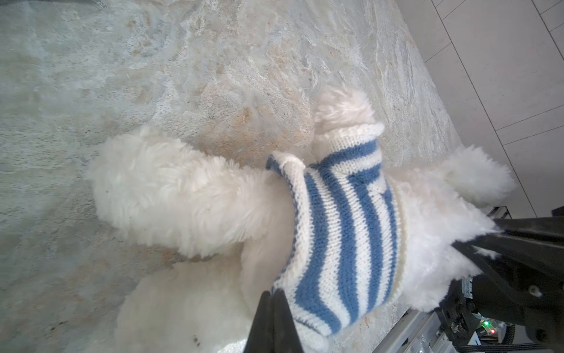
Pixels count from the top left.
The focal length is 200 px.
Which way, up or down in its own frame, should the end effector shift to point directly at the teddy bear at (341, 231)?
Up

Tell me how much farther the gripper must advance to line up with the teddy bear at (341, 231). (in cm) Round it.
About 2 cm

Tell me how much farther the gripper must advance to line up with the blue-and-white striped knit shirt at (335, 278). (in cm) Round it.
About 1 cm

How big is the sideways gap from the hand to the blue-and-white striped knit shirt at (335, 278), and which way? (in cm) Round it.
3 cm to the right

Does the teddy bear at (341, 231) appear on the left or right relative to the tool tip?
Right

